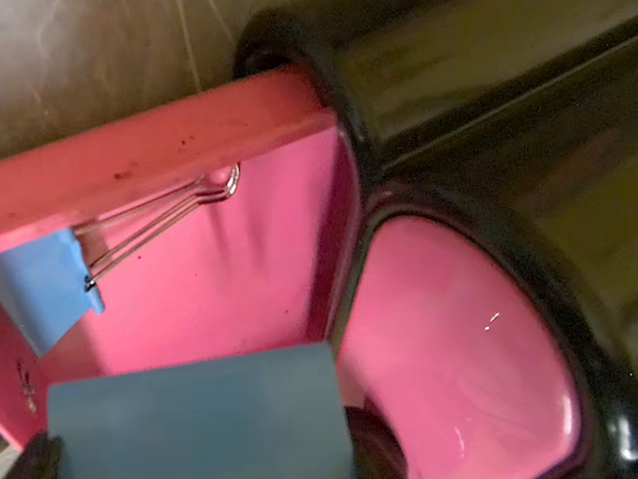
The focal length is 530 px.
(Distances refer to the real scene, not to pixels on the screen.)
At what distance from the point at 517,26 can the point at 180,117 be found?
0.288 feet

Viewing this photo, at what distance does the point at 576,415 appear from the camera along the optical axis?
4.16 inches

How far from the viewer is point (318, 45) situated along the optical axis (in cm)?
12.7

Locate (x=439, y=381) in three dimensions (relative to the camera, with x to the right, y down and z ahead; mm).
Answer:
(25, 29, 136)

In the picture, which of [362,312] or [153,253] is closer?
[362,312]

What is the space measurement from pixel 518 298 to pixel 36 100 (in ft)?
0.374

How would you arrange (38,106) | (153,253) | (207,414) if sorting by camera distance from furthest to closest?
(153,253) → (38,106) → (207,414)

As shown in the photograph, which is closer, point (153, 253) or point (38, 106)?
point (38, 106)

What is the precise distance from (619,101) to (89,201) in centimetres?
11.7

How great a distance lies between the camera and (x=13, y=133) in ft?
0.409

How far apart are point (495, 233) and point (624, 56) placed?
0.075 metres

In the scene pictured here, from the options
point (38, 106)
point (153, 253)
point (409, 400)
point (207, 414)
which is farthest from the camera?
point (153, 253)

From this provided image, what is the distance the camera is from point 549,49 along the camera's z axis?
146mm

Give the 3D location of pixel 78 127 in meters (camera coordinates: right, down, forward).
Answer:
(-0.068, -0.029, 0.138)

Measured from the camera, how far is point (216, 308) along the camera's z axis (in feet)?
0.785

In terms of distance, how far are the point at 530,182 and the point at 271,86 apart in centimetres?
6.0

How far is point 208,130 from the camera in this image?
0.122 metres

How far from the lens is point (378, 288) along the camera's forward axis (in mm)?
139

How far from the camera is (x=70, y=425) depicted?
0.091 metres

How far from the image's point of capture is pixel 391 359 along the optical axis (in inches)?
5.92

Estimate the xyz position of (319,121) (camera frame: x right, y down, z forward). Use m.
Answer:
(-0.001, -0.027, 0.128)

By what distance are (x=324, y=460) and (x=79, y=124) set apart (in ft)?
0.328

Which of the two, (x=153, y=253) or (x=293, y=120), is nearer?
(x=293, y=120)
